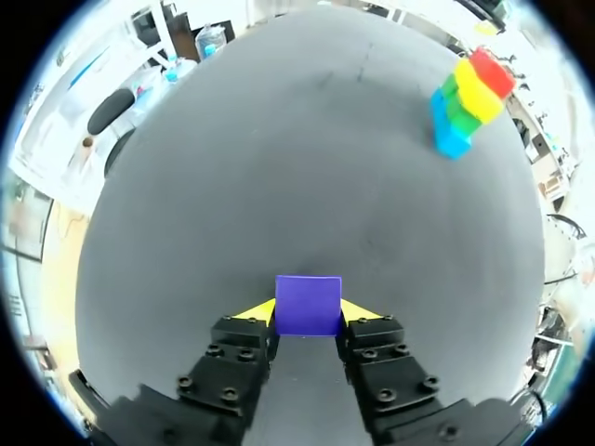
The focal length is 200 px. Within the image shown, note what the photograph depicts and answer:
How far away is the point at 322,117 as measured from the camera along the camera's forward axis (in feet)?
0.500

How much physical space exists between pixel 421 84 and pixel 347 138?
7.85 inches

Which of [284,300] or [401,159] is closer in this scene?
[284,300]

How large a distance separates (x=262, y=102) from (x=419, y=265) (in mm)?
193

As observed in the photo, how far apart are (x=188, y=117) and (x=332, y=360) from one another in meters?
0.239

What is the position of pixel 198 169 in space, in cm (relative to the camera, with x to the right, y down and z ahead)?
(-8.4, -4.5, 13.1)

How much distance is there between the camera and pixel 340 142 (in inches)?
5.78

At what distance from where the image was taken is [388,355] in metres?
0.062

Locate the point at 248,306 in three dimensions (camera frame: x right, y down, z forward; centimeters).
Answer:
(-3.6, 5.0, 11.2)

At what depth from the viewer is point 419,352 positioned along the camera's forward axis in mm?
111

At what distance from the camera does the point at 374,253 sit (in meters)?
0.127

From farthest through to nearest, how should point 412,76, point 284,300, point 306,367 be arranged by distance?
1. point 412,76
2. point 306,367
3. point 284,300

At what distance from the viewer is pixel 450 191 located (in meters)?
0.147

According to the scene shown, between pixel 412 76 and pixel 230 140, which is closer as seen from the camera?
pixel 230 140

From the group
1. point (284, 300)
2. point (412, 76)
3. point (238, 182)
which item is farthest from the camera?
point (412, 76)

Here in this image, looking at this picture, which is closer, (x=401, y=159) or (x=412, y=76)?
(x=401, y=159)

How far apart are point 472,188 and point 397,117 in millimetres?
113

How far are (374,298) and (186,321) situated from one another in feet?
0.427

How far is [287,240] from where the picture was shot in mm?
125

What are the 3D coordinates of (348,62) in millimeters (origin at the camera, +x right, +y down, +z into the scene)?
(54, -215, 184)

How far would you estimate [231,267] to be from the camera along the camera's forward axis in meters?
0.118

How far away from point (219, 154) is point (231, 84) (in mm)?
100

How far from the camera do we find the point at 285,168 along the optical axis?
13.7 cm
